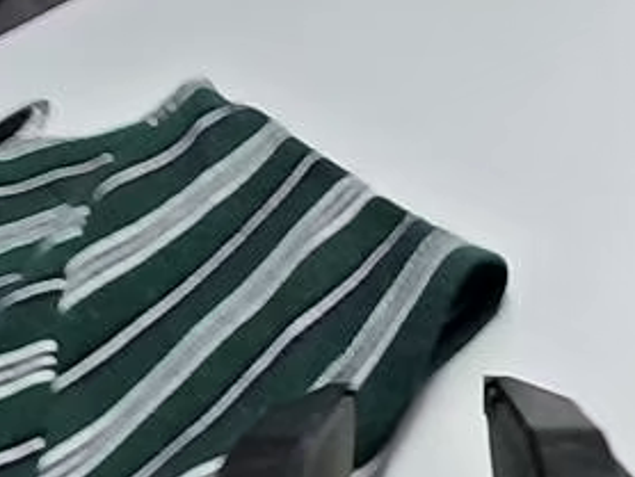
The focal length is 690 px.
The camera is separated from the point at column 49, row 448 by 16cm.
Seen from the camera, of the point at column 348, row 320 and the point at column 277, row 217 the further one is the point at column 277, row 217.
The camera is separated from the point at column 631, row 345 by 12cm.
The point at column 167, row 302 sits 18cm from the camera.
